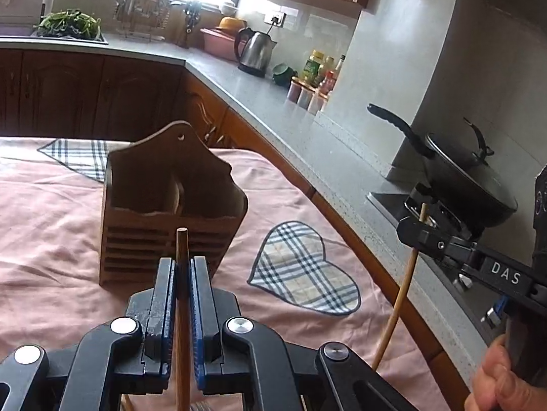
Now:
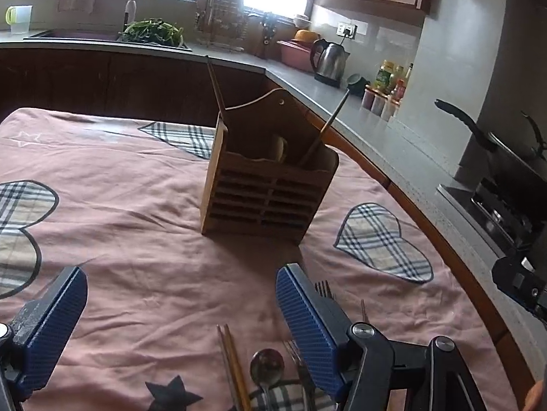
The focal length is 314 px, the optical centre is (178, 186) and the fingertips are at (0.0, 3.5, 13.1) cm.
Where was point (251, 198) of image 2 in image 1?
[148, 251]
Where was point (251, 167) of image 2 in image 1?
[143, 222]
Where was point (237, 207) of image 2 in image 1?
[132, 260]
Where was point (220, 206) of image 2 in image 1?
[113, 259]
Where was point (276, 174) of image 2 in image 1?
[172, 226]
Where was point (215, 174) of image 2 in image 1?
[103, 229]
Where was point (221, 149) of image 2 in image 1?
[106, 204]
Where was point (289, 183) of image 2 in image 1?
[189, 233]
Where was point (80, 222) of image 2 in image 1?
out of view
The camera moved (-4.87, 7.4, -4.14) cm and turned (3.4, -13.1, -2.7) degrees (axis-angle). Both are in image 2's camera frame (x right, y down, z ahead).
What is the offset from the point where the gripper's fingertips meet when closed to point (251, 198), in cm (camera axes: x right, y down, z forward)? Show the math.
Match in image 1: (148, 251)
Lens distortion: small
With the camera's turn undone = (148, 251) rotated by (-3.4, 13.1, 2.7) degrees = (217, 271)
Parallax in y = 271 - 198 = 73 px
Pixels from centre = 271 - 186 = 85 px
Depth = (focal length * move down - pixels from centre * move ahead) / parallax = (314 * 7.4 - 85 * (-4.14)) / 73 = (2323.6 - (-351.9)) / 73 = 2675.5 / 73 = 36.7 cm
Right of the camera ≈ 8.7 cm
Down from the camera ≈ 1.5 cm
Offset = (right, down, depth) - fingertips = (8.7, 1.5, 36.7) - (0.0, 3.5, 13.1) = (8.7, -2.0, 23.6) cm
If I closed now, would that point be between the fingertips? no
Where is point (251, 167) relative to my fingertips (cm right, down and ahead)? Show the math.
Match in image 1: (143, 222)
Lens distortion: small
With the camera's turn undone = (143, 222) rotated by (-3.4, 13.1, 2.7) degrees = (213, 241)
Parallax in y = 241 - 167 = 74 px
Pixels from centre = 241 - 186 = 55 px
Depth = (focal length * move down - pixels from centre * move ahead) / parallax = (314 * 7.4 - 55 * (-4.14)) / 74 = (2323.6 - (-227.7)) / 74 = 2551.3 / 74 = 34.5 cm
Right of the camera ≈ 8.2 cm
Down from the camera ≈ -2.1 cm
Offset = (right, down, depth) - fingertips = (8.2, -2.1, 34.5) - (0.0, 3.5, 13.1) = (8.2, -5.6, 21.4) cm
If I closed now, would that point be between the fingertips? no
